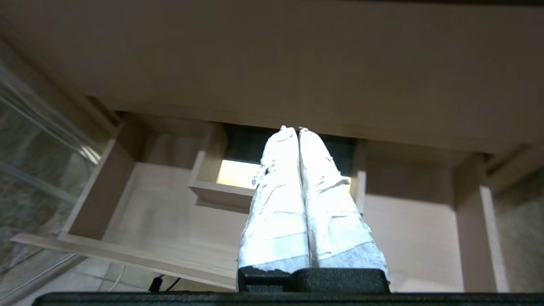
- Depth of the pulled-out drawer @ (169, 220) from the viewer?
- 72.0 centimetres.
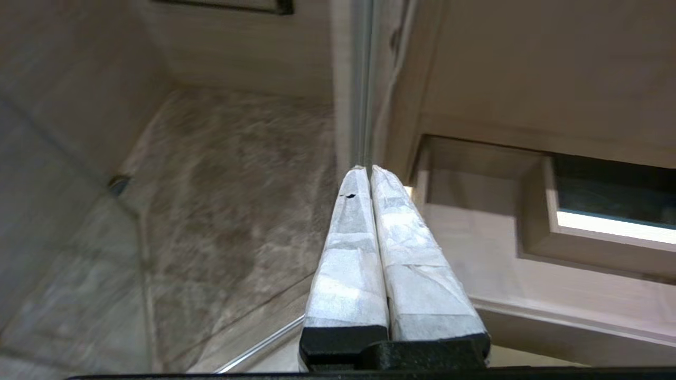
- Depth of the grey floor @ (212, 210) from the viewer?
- 102.9 centimetres.
